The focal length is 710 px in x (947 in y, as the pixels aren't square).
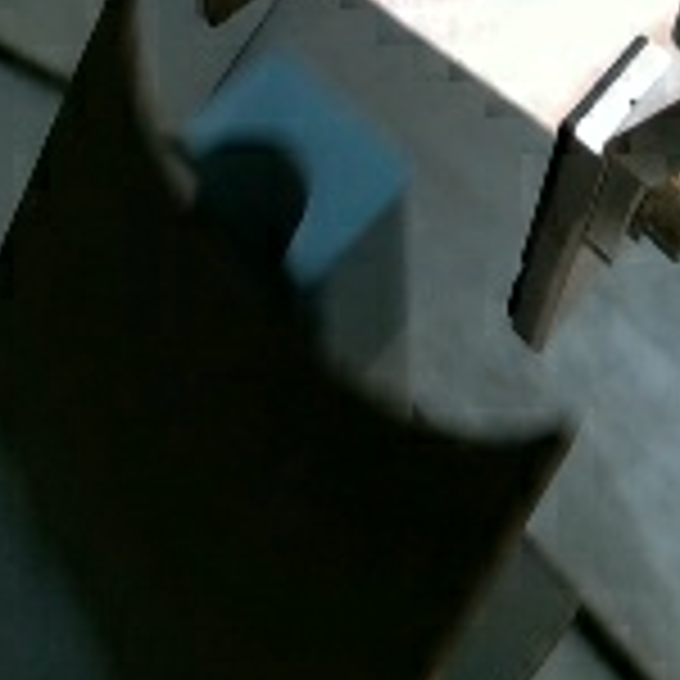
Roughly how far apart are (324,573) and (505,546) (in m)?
0.029

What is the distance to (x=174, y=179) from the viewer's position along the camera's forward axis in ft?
0.442

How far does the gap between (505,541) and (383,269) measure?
42 millimetres

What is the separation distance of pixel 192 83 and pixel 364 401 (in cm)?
39.1

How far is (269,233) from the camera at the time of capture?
131 millimetres

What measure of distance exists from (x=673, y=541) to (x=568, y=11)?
0.375 meters

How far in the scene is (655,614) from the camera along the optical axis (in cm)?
30.2

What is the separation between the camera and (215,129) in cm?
12.7

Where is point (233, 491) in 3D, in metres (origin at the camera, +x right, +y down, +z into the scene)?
(-0.018, 0.019, 0.121)

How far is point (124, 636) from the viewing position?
130 mm

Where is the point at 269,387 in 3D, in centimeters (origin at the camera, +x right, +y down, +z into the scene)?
(-1.2, 0.6, 11.9)

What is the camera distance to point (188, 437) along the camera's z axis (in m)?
0.127

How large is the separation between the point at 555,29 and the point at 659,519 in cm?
36.0

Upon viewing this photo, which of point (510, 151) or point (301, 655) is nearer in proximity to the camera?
point (301, 655)

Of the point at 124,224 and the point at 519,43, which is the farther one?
the point at 519,43

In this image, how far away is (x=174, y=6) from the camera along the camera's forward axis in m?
0.450

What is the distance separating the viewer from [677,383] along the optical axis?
14.26 inches

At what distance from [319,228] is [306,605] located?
4.4cm

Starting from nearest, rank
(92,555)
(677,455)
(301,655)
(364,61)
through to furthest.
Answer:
(301,655)
(92,555)
(677,455)
(364,61)

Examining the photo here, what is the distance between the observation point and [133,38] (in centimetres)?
14.8

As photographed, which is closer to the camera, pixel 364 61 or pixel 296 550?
pixel 296 550

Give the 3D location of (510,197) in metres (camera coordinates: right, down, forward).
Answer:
(0.103, -0.066, 0.431)

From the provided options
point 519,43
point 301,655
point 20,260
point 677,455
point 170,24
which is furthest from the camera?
point 519,43
